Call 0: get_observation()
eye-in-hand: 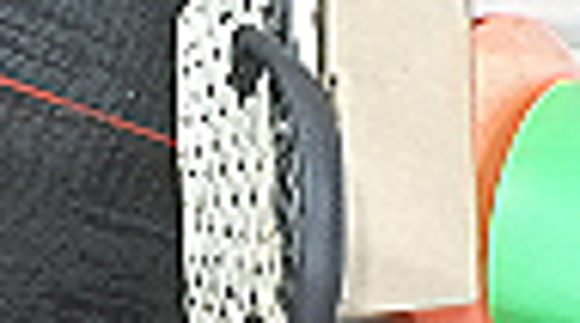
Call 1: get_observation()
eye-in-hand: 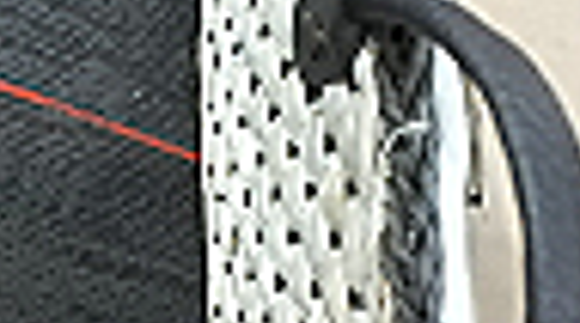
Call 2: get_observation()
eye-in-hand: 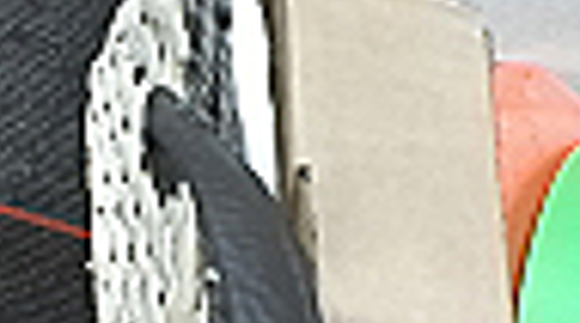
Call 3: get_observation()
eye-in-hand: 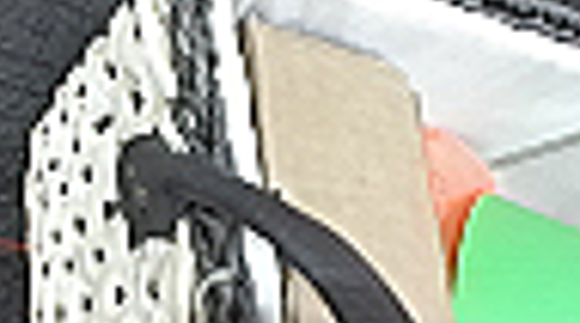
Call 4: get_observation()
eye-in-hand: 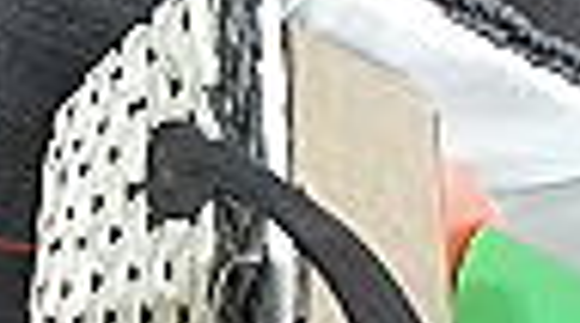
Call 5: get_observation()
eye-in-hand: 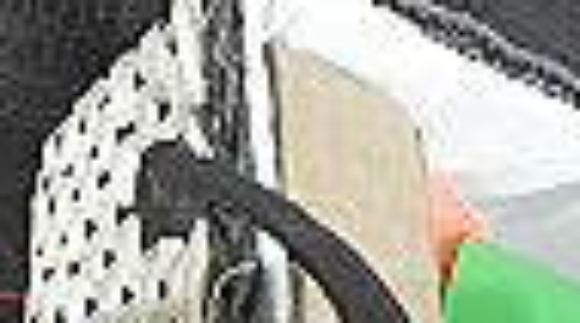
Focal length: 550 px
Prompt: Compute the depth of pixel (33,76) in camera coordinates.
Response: 45.8 cm

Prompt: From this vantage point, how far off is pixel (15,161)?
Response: 44.6 cm

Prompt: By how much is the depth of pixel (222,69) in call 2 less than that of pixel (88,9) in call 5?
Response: 35.1 cm

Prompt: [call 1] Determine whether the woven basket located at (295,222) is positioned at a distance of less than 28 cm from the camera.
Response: yes

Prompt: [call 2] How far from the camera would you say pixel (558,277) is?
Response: 25.7 cm

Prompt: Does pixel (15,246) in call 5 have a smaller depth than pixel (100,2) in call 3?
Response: no

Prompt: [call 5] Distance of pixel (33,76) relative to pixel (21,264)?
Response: 15.8 cm

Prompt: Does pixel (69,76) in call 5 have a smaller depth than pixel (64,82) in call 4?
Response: no

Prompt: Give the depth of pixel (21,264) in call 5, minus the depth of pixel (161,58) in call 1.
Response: 15.7 cm

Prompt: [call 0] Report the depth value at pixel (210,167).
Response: 30.9 cm

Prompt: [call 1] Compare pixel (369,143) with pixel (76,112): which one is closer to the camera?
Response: pixel (369,143)

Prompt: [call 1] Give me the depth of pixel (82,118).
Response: 26.5 cm

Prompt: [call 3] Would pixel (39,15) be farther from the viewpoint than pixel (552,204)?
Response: no

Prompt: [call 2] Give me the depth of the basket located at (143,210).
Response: 18.6 cm

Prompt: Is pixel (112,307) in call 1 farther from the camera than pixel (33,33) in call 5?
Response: no

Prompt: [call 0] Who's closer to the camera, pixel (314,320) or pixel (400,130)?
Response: pixel (314,320)

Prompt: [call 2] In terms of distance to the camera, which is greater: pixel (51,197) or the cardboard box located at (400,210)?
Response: pixel (51,197)

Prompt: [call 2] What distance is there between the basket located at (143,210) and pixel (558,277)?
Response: 19.5 cm

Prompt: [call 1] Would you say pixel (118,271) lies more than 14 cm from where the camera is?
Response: yes

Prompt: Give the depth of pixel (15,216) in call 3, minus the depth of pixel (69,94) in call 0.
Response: -5.0 cm

